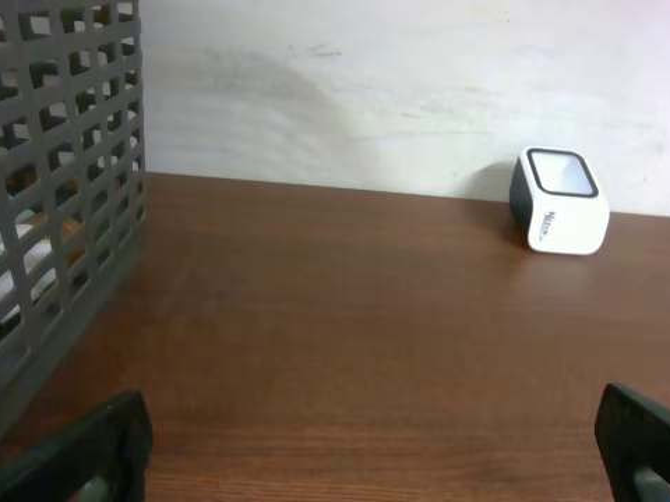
<question>Which way should the end effector shift to line up with the grey basket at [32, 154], left or right?</question>
<answer>left</answer>
<question>Tell me the along-axis distance from the gripper's tips to the grey basket.</question>
<answer>17.3 centimetres</answer>
